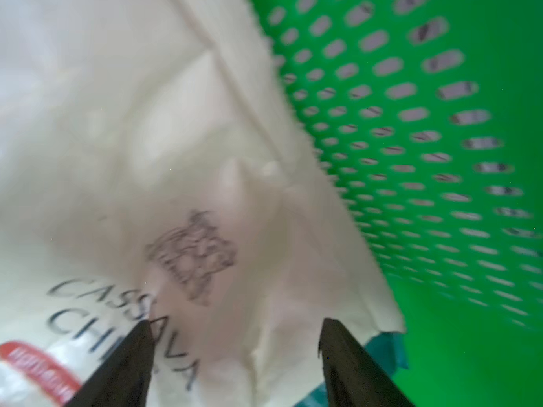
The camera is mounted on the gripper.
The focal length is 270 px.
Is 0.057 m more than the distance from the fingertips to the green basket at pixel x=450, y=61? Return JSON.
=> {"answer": false}
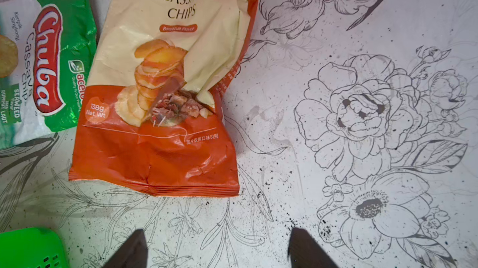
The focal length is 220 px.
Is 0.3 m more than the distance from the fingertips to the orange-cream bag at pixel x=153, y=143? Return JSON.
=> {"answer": true}
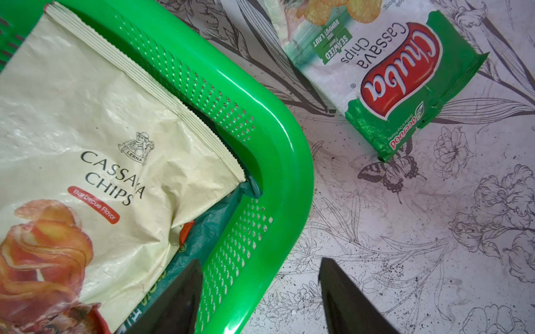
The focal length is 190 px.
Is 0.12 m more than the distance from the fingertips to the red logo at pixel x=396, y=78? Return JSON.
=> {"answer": false}
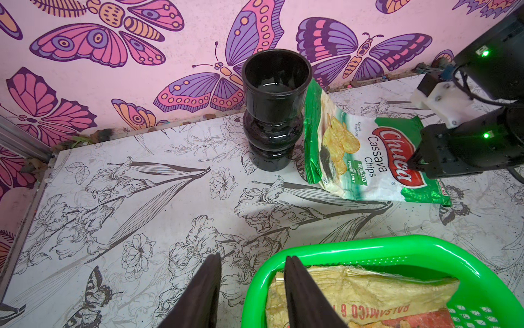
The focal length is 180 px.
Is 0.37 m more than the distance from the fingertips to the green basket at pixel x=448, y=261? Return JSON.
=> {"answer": true}
